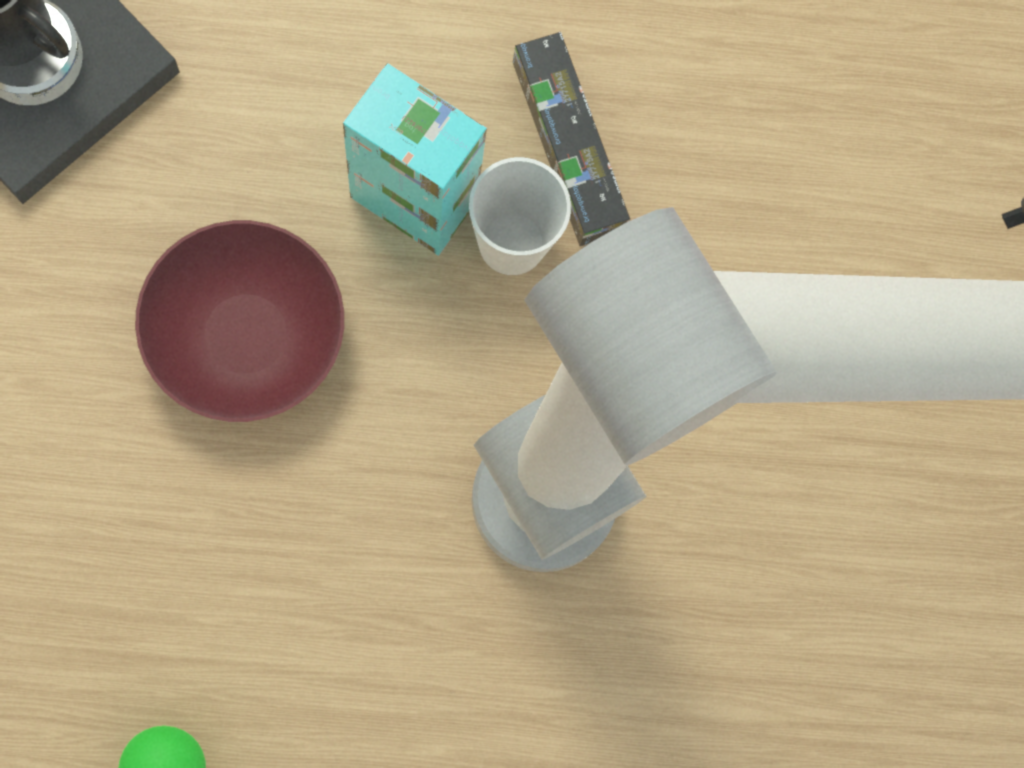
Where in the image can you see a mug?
[28, 32]

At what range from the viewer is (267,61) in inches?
58.80

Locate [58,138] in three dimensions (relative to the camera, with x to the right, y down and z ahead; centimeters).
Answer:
(-37.6, -20.3, 143.6)

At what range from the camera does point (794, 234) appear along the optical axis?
1491 mm

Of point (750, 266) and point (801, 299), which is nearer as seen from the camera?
point (801, 299)

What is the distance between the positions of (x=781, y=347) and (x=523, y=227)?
0.622 meters

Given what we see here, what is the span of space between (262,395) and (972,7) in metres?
0.716

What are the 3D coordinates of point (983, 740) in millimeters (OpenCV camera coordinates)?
(385, 291, 1414)

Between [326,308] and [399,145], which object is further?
[326,308]

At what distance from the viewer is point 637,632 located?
1.414 m

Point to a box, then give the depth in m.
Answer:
(412, 158), 1.293 m

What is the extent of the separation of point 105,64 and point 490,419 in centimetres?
43.9

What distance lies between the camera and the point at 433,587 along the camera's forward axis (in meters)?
1.411

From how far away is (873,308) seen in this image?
35.76 inches

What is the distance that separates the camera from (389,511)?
4.665ft

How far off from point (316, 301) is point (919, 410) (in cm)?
51.6

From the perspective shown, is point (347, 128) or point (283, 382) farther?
point (283, 382)

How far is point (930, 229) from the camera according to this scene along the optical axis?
1499 millimetres

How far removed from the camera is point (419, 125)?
129.8cm
